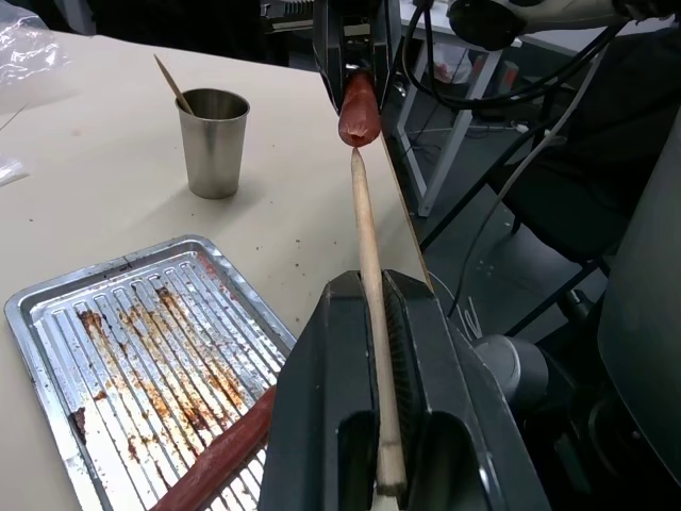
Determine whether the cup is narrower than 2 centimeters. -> no
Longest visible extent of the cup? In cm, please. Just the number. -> 10.2
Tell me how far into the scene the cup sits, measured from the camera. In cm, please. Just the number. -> 36.3
